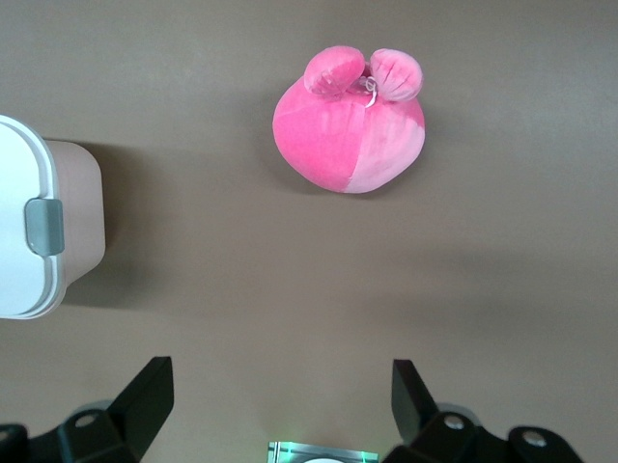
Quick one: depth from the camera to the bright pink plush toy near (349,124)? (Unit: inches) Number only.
15.5
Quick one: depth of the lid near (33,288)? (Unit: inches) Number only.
17.1
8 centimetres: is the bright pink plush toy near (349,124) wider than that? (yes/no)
yes
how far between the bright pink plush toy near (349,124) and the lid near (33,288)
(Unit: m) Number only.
0.410
